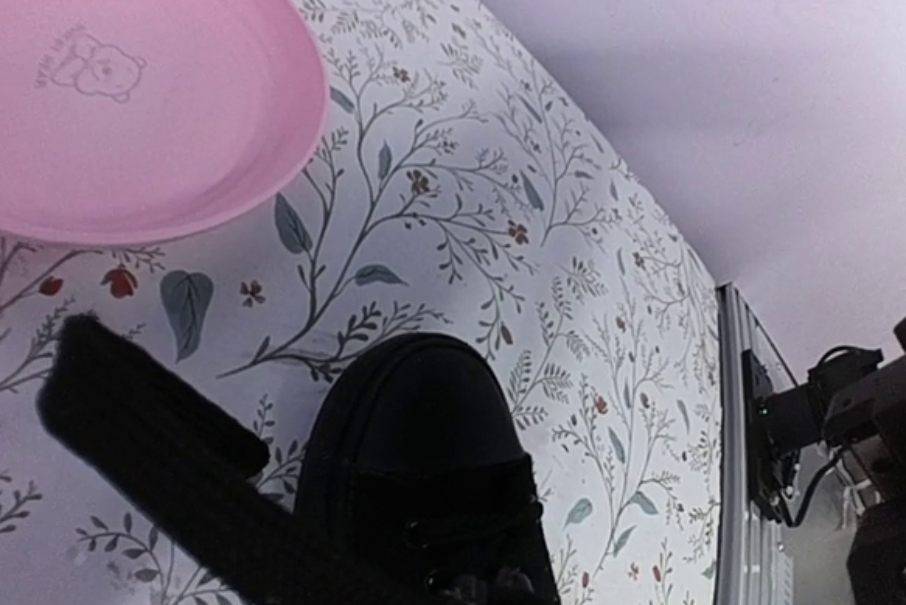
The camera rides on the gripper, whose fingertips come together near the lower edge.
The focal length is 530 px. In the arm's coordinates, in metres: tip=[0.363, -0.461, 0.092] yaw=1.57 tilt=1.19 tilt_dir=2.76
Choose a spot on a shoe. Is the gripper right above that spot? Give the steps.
Shoe: pixel (409, 571)
Spot straight below the gripper: (306, 602)
Error right in the picture ≈ 0.014 m
Error up in the picture ≈ 0.011 m
Picture right, in the arm's axes = (cos(yaw), sin(yaw)) = (cos(1.57), sin(1.57)) = (0.001, 1.000)
Picture up, in the arm's axes = (-sin(yaw), cos(yaw)) = (-1.000, 0.001)
Move = error right * picture right + error up * picture up = 0.014 * (0.001, 1.000) + 0.011 * (-1.000, 0.001) = (-0.011, 0.014) m
Target = tip + move = (0.363, -0.461) + (-0.011, 0.014) = (0.352, -0.447) m
Distance to move = sqrt((-0.011)^2 + 0.014^2) = 0.018 m
Lined up (within 0.02 m)? 0.018 < 0.02, so yes
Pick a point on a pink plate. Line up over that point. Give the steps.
Pink plate: pixel (160, 84)
Spot straight below the gripper: (306, 602)
Error right in the picture ≈ -0.113 m
Error up in the picture ≈ 0.172 m
Picture right, in the arm's axes = (cos(yaw), sin(yaw)) = (cos(1.57), sin(1.57)) = (0.001, 1.000)
Picture up, in the arm's axes = (-sin(yaw), cos(yaw)) = (-1.000, 0.001)
Move = error right * picture right + error up * picture up = -0.113 * (0.001, 1.000) + 0.172 * (-1.000, 0.001) = (-0.172, -0.113) m
Target = tip + move = (0.363, -0.461) + (-0.172, -0.113) = (0.191, -0.574) m
Distance to move = sqrt((-0.172)^2 + (-0.113)^2) = 0.206 m
Lined up already (within 0.02 m)? 0.206 >= 0.02, so no
